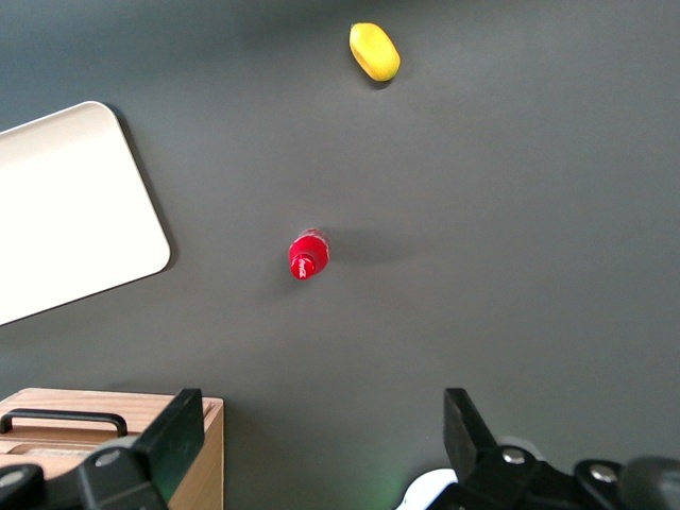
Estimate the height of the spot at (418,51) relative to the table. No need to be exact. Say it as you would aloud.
zero centimetres
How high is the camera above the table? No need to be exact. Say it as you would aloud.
sixty-two centimetres
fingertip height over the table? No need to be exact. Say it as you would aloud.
forty-eight centimetres
